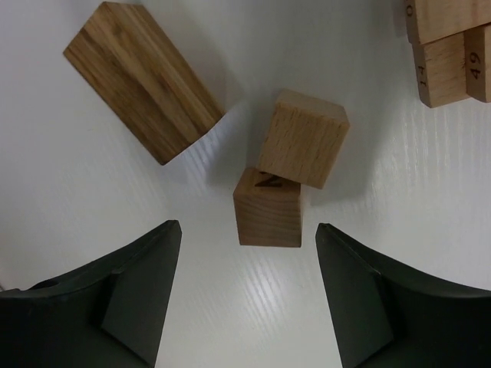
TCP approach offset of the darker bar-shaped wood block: 2.7 cm
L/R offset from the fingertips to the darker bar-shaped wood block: Left by 3.9 cm
